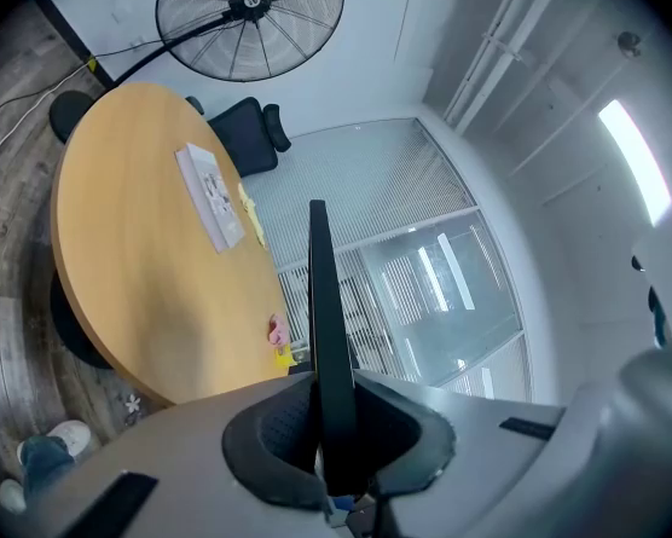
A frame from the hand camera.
State how much farther from the camera the spot at pixel (x=484, y=320) is than the spot at pixel (x=193, y=155).
Answer:
The depth gap between the spot at pixel (x=193, y=155) and the farther spot at pixel (x=484, y=320) is 31.3 in.
Work out how far the spot at pixel (x=429, y=347) is from the spot at pixel (x=388, y=253).
Answer:
The straight-line distance between the spot at pixel (x=429, y=347) and the spot at pixel (x=388, y=253) is 27.2 in.
What's the depth to the spot at pixel (x=388, y=253)?
Answer:
The spot at pixel (x=388, y=253) is at a depth of 47.1 in.
